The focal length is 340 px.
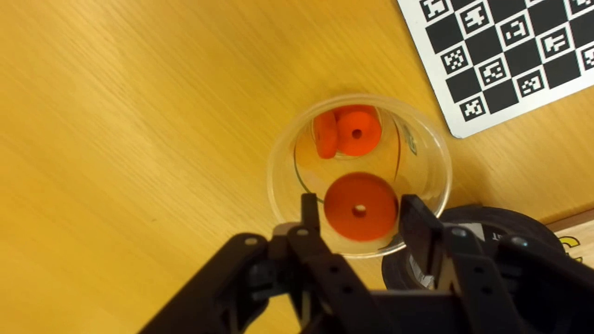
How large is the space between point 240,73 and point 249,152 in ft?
0.220

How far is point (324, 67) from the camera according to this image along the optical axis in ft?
0.847

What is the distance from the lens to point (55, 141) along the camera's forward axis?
0.989 feet

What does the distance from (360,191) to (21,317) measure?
46.3 centimetres

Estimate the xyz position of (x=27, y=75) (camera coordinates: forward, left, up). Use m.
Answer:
(0.278, 0.221, 0.076)

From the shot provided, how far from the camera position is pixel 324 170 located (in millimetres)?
293

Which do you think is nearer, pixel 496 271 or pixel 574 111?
pixel 496 271

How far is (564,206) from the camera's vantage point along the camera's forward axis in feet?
0.958

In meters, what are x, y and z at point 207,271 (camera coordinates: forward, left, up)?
(0.102, 0.027, -0.031)

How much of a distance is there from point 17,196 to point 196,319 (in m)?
0.349

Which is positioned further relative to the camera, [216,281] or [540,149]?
[540,149]

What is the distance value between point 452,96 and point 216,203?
21.9cm

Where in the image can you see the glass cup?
[420, 179]

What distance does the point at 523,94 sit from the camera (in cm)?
24.6

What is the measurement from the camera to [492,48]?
0.235 m

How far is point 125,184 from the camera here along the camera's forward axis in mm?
315

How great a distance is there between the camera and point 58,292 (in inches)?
15.05

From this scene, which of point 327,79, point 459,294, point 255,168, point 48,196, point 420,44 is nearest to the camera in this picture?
point 459,294
